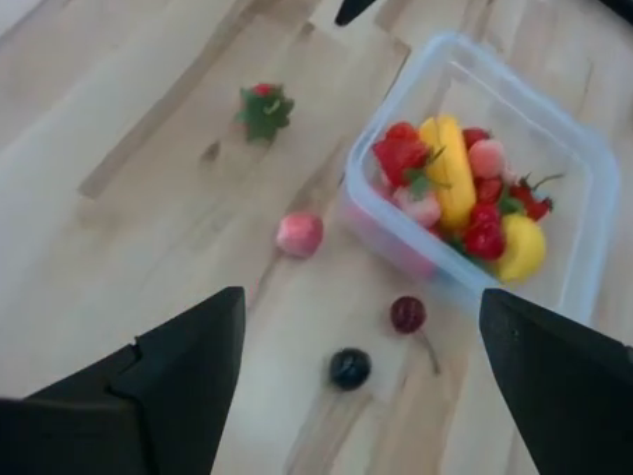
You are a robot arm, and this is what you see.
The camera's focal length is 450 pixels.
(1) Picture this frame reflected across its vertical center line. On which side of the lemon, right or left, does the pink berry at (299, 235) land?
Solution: Right
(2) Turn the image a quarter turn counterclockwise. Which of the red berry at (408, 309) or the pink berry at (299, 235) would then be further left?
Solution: The pink berry
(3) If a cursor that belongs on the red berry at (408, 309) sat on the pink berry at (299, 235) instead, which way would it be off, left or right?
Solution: Left
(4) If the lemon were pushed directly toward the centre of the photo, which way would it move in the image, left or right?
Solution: Left
